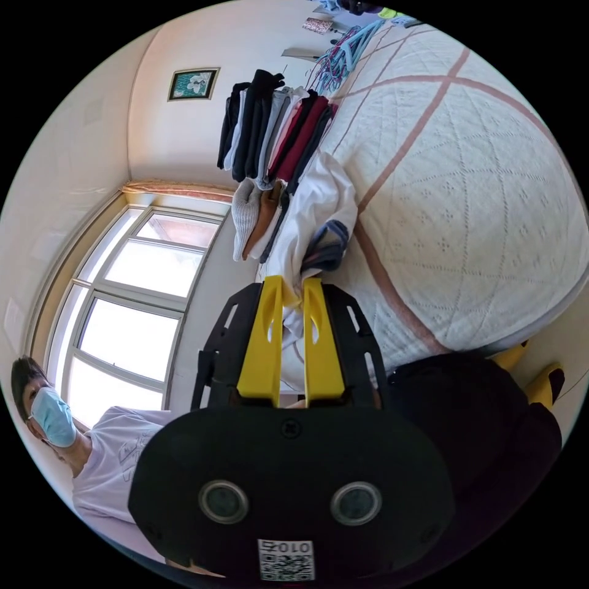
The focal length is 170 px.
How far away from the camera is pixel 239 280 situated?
1527 mm

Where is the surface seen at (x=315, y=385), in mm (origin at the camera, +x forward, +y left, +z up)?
(62, -9, -33)

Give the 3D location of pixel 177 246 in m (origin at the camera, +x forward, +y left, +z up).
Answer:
(1.726, 1.390, 0.636)

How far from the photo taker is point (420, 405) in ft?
0.335

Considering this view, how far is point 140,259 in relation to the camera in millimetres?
1503

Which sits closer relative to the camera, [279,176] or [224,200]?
[279,176]

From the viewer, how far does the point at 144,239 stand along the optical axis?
1575mm

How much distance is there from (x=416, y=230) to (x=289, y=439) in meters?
0.140

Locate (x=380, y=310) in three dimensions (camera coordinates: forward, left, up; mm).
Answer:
(135, -74, -9)

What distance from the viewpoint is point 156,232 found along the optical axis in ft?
6.062

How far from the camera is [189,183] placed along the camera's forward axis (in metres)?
1.738

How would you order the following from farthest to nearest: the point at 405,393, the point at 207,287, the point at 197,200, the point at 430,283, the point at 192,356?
the point at 197,200 > the point at 207,287 > the point at 192,356 > the point at 405,393 > the point at 430,283

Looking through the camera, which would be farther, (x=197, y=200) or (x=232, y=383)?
(x=197, y=200)

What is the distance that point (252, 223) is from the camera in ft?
2.263

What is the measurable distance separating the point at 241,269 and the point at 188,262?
751 mm

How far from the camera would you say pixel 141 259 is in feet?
4.949

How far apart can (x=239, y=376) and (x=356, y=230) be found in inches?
6.41

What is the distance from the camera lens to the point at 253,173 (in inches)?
19.19

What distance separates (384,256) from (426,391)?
0.118m

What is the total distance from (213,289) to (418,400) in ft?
5.138

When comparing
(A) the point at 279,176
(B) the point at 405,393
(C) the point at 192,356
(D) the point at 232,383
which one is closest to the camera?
(D) the point at 232,383

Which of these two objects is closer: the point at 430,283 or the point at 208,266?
the point at 430,283
